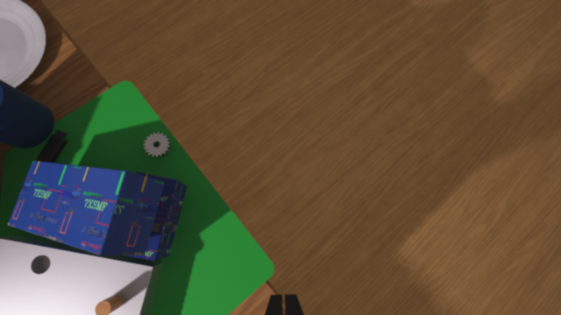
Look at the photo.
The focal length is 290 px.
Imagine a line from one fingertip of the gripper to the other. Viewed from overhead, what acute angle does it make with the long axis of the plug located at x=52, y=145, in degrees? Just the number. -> 66
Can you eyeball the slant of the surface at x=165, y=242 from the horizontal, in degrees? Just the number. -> 90
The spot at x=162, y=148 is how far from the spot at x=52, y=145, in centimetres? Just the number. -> 14.2
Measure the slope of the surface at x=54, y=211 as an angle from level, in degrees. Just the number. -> 30
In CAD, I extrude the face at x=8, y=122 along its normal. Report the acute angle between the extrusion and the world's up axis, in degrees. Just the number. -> 90
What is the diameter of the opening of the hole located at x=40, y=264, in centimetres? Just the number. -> 2.0
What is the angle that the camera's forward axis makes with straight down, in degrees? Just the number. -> 14
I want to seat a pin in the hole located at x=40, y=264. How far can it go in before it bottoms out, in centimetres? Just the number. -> 1.2
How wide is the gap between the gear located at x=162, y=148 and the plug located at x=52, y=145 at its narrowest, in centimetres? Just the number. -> 10.2
